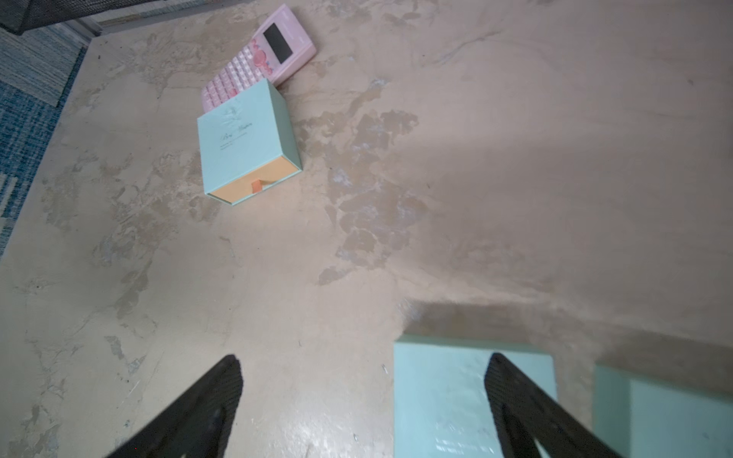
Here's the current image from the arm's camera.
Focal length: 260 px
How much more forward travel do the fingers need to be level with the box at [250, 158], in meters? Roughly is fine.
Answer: About 0.19 meters.
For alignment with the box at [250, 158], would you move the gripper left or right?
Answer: I'm going with left.
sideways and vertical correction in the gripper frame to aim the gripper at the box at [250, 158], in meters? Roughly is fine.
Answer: You'd move 0.11 meters left and 0.03 meters up.
